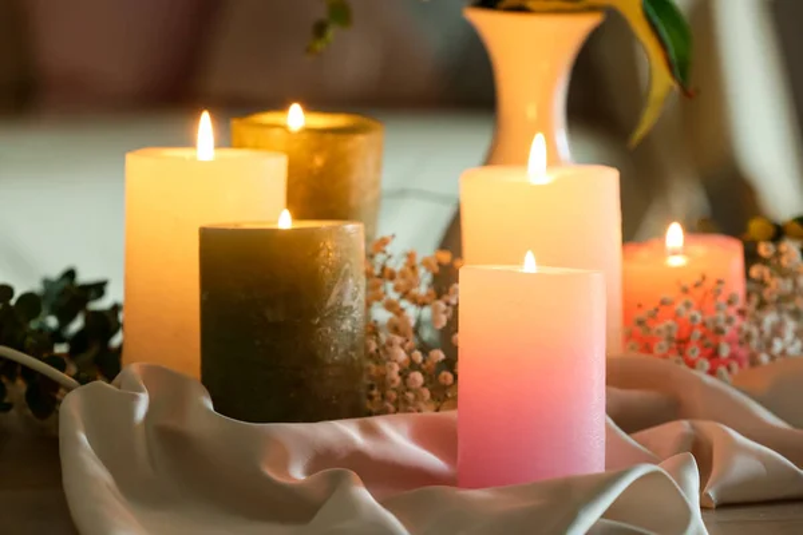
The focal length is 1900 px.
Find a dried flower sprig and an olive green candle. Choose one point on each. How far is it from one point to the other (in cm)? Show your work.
Dried flower sprig: at (410, 332), depth ≈ 87.4 cm
Olive green candle: at (284, 320), depth ≈ 81.4 cm
Difference across the image ≈ 5.5 cm
Depth difference = 87.4 - 81.4 = 6.0 cm
Distance = sqrt(difference across the image^2 + depth difference^2) = sqrt(5.5^2 + 6.0^2) = 8.1 cm
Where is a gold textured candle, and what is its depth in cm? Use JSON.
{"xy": [323, 161], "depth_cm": 91.9}
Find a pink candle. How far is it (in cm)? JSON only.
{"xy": [530, 375], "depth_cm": 75.1}
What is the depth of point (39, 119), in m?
1.095
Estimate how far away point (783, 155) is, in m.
1.336
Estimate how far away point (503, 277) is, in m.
0.749
